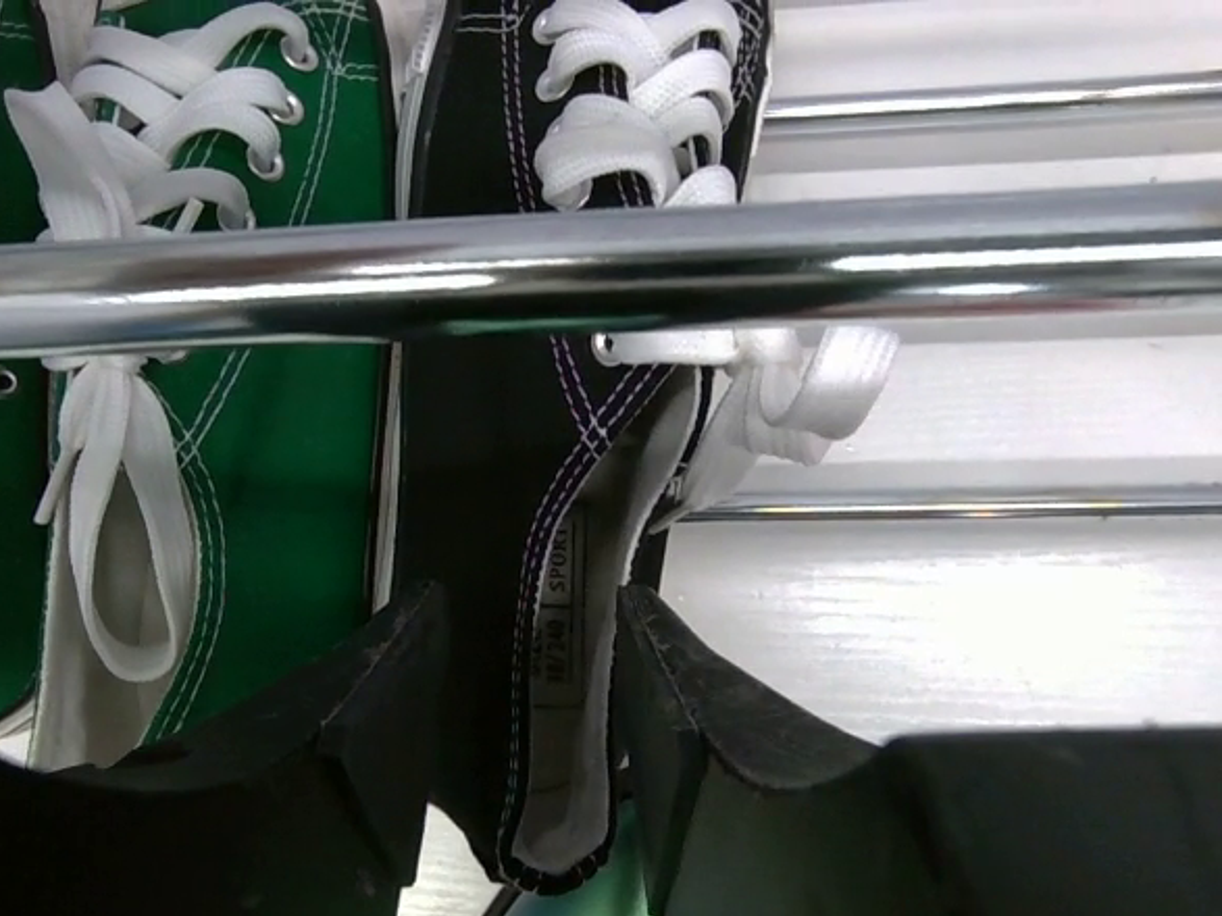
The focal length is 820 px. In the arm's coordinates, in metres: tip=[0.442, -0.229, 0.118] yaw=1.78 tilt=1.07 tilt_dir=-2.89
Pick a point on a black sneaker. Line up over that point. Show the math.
Black sneaker: at (544, 452)
Spot straight below the gripper: (529, 600)
Error right in the image ≈ 0.004 m
Error up in the image ≈ 0.025 m
Image right, in the arm's axes = (cos(yaw), sin(yaw)) = (cos(1.78), sin(1.78)) = (-0.208, 0.978)
Image up, in the arm's axes = (-sin(yaw), cos(yaw)) = (-0.978, -0.208)
Move = error right × image right + error up × image up = 0.004 × (-0.208, 0.978) + 0.025 × (-0.978, -0.208) = (-0.025, -0.001) m
New position = tip + move = (0.442, -0.229) + (-0.025, -0.001) = (0.417, -0.230) m
Length of the move = √((-0.025)² + (-0.001)²) = 0.025 m
Lined up before the move (within 0.02 m)? 0.025 ≥ 0.02, so no
